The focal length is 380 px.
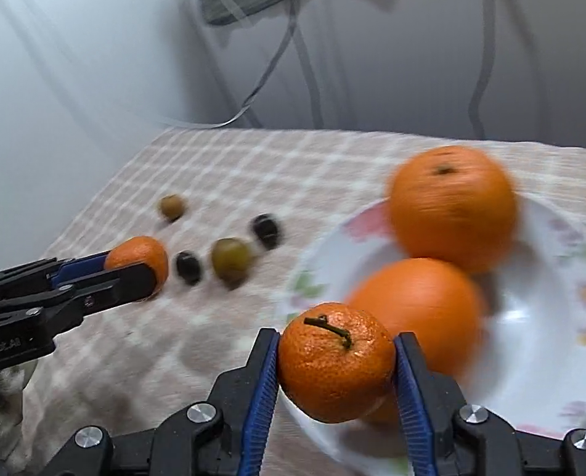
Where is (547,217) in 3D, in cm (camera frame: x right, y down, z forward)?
(14.3, -1.3, 18.0)

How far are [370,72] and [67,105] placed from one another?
1.436 feet

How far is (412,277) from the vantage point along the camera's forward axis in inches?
5.91

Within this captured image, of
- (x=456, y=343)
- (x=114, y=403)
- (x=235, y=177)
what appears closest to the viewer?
(x=456, y=343)

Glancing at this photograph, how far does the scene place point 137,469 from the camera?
64mm

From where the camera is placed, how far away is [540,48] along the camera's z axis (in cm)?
31.2

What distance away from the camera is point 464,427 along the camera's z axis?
0.07 meters

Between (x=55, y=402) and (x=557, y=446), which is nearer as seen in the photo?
(x=557, y=446)

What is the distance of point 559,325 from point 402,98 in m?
0.41

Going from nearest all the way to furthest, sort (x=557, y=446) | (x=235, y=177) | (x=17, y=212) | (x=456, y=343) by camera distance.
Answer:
(x=557, y=446)
(x=456, y=343)
(x=235, y=177)
(x=17, y=212)

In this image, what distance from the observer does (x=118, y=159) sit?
549 mm

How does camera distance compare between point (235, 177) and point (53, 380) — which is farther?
point (235, 177)

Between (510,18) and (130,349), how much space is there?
1.589 feet

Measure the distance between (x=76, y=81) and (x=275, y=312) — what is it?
470 millimetres

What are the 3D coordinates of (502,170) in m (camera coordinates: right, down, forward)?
(0.103, -0.034, 0.167)

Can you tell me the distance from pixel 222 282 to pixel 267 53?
42.3 cm

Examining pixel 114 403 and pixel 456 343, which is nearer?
pixel 456 343

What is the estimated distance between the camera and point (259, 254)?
29.3 cm

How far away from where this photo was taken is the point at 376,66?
466 millimetres

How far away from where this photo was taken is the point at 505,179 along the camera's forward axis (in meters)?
0.16

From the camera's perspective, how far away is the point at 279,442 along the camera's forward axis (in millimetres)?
180

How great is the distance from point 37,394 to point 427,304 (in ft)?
1.10

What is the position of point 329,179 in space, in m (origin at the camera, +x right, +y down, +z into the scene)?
(0.031, -0.052, 0.329)
